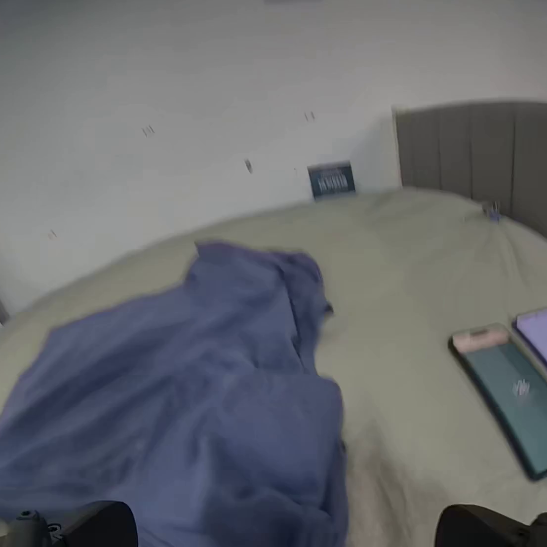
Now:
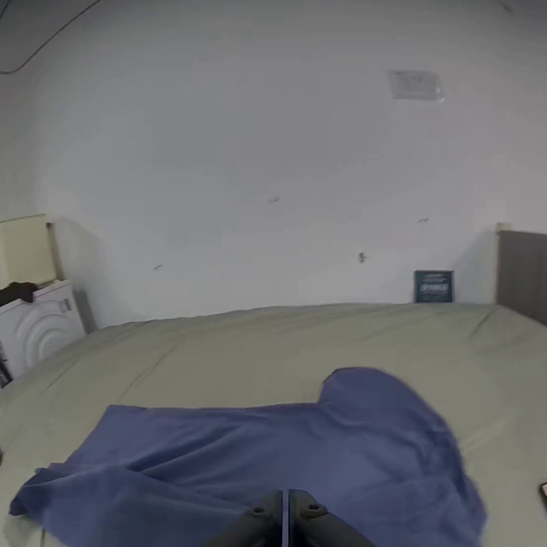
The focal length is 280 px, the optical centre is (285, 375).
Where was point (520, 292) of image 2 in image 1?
[422, 168]
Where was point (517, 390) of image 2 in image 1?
[410, 248]
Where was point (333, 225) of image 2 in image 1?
[212, 141]
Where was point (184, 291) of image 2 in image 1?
[80, 249]
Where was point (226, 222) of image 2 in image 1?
[104, 168]
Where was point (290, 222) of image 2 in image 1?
[167, 149]
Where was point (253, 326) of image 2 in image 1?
[140, 259]
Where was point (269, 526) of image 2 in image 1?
on the gripper
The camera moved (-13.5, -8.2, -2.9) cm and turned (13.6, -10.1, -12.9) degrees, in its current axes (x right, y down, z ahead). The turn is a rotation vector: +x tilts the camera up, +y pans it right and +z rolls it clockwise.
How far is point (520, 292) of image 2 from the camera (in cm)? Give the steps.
Same point in image 1: (422, 168)
Lens distortion: too large to triangulate
Depth ≈ 71.5 cm
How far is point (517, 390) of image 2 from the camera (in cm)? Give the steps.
Same point in image 1: (410, 248)
Lens distortion: too large to triangulate
Depth ≈ 40.5 cm
